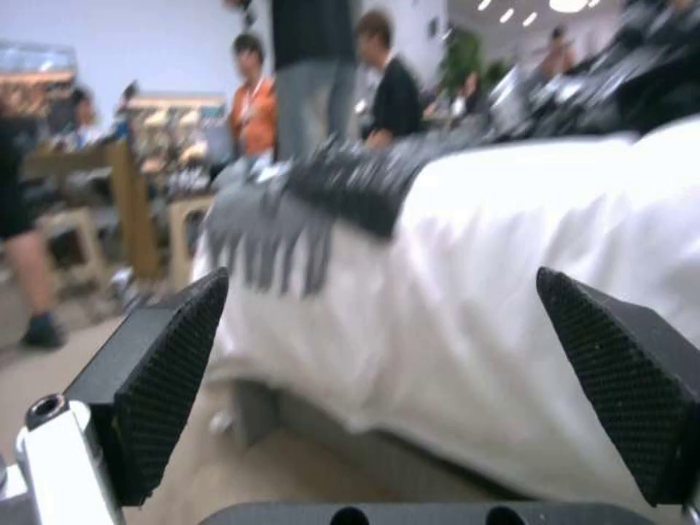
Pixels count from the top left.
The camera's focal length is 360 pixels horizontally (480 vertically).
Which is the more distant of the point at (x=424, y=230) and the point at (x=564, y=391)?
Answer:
The point at (x=424, y=230) is more distant.
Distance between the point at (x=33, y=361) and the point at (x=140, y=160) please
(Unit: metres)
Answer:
Approximately 0.877m.
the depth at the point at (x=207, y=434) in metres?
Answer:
I'd estimate 1.014m.
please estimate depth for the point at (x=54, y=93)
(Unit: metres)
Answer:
Roughly 2.356m.
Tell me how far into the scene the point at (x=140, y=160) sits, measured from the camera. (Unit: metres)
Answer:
Roughly 1.939m.
